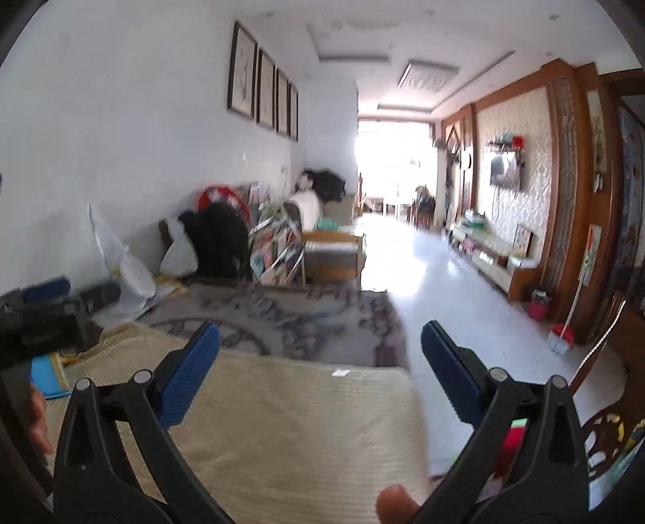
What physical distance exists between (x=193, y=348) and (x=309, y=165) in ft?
12.243

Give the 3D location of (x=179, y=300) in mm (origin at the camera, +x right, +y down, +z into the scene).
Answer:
(-440, 147, 674)

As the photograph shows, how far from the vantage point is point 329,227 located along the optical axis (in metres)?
2.744

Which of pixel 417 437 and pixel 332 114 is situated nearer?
pixel 417 437

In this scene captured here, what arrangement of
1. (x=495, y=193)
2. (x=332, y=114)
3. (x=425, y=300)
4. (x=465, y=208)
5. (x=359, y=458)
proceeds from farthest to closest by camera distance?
(x=465, y=208) > (x=332, y=114) > (x=495, y=193) > (x=425, y=300) > (x=359, y=458)

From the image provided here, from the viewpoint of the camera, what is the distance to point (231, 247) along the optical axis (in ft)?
3.281

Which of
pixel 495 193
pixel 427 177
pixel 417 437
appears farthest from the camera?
pixel 427 177

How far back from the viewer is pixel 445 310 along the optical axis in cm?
192.4

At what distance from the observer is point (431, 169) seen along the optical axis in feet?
15.140

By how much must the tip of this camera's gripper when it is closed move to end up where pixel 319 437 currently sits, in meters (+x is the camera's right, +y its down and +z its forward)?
(-0.004, 0.232, 0.158)

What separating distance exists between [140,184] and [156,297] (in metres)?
0.441

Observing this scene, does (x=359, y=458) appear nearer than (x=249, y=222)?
Yes

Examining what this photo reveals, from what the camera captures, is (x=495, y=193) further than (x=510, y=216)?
Yes

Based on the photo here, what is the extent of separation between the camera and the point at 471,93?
2.567 metres

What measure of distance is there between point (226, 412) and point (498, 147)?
357.8cm

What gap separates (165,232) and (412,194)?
16.718 feet

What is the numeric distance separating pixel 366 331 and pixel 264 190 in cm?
157.3

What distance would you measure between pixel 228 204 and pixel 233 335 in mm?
669

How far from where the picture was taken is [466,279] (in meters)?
2.451

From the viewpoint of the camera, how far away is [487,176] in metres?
2.899

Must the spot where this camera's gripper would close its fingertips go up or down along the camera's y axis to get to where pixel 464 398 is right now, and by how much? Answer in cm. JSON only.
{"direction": "down", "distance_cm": 1.7}

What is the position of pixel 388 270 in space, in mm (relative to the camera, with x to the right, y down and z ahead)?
(771, 207, 2794)

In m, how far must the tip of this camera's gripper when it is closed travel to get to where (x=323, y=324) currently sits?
0.473

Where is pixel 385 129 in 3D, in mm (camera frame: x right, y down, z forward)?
(1371, -2627, 4703)

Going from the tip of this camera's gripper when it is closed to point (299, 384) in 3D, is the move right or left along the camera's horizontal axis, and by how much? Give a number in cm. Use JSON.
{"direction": "left", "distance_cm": 3.9}

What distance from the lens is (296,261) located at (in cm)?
188.1

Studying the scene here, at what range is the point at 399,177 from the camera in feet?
16.536
